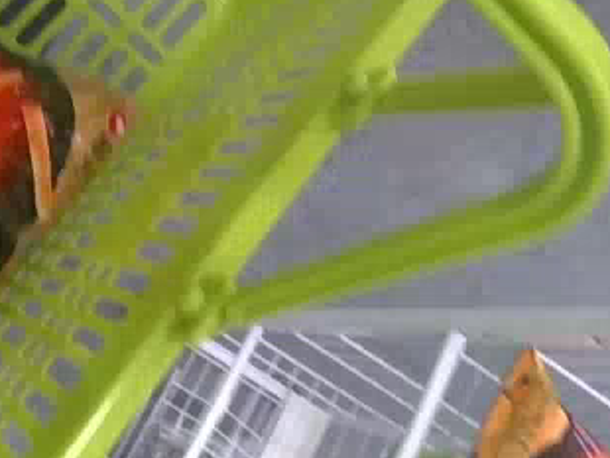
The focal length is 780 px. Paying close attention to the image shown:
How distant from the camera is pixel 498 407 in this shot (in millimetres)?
430

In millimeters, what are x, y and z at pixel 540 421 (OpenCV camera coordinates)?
(118, 98, 422)

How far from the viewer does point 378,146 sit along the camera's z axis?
1.33 metres

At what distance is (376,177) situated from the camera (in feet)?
4.36

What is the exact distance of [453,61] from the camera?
141.7 centimetres

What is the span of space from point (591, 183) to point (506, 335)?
29.4cm

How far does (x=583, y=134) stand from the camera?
0.518 ft

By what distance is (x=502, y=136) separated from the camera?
1450 millimetres

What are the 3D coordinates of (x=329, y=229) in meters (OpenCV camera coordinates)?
(0.036, -0.001, 1.285)

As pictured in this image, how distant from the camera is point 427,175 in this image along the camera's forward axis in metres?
1.37

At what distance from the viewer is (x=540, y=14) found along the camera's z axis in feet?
0.47

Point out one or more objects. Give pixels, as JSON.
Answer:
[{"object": "basket", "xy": [341, 16]}]
